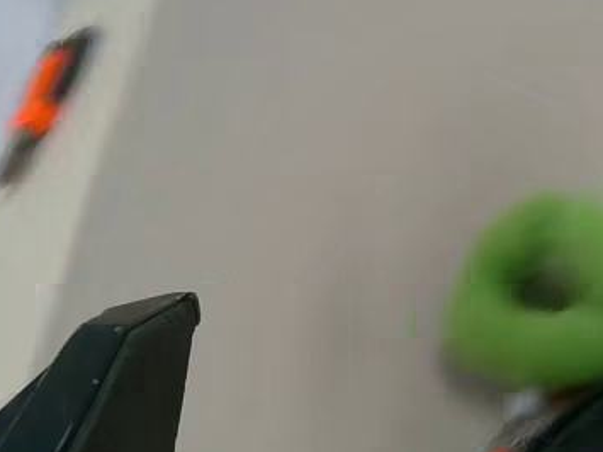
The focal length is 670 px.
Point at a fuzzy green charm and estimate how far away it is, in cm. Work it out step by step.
Location: (568, 247)
Opposite edges: (520, 387), (596, 201)
Size in pixels = sqrt((596 - 520)**2 + (387 - 201)**2) = 201 px
Real size ~ 5.1 cm
Distance from the camera = focal length * real size / size in pixels = 670 * 5.1 / 201 = 17.0 cm
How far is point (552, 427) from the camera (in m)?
0.164
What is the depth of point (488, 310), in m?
0.174
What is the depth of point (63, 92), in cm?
54.1
